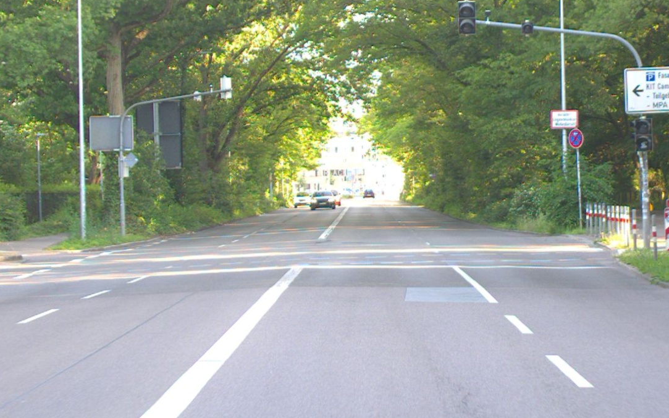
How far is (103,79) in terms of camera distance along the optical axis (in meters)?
72.1

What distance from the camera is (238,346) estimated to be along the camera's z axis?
20.4 meters

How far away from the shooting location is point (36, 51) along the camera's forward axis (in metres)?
74.0

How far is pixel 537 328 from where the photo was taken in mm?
23118

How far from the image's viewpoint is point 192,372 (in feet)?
57.6

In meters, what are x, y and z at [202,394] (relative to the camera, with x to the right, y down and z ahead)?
(-0.97, 1.36, 15.60)

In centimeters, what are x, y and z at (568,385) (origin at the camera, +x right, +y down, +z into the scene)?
(184, 138, 1660)

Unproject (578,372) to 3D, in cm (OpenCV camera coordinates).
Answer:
(206, 137, 1780)

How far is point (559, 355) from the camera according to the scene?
19534mm

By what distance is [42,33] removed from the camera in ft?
243

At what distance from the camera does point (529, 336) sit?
2176cm

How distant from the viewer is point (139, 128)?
77367 mm
